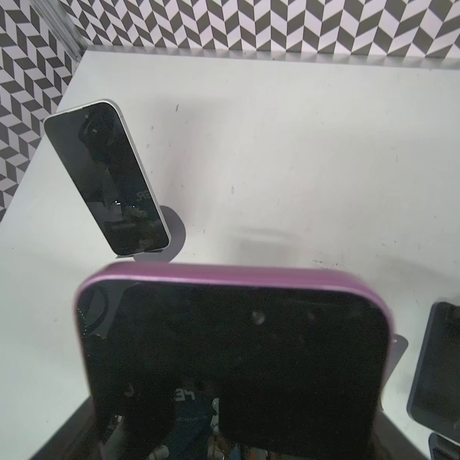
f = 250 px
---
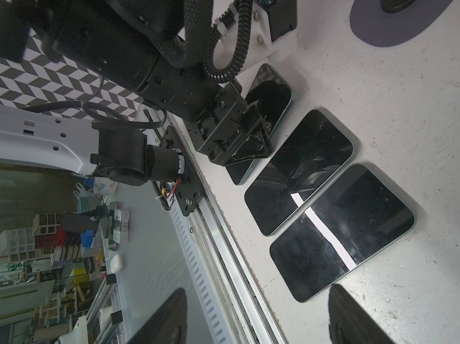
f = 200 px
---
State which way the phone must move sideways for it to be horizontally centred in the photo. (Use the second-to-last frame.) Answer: right
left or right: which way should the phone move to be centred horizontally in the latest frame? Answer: left
